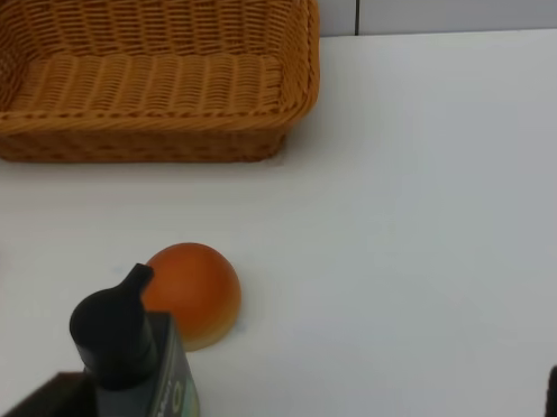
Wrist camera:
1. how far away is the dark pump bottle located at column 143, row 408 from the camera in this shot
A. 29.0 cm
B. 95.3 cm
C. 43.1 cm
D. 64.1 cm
A
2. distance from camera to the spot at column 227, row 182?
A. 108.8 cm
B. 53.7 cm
B
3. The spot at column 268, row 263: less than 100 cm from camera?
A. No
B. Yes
B
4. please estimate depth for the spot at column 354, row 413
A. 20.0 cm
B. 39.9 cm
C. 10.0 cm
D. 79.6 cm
B
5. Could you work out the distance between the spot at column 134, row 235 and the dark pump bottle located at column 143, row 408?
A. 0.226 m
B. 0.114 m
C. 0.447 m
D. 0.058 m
A
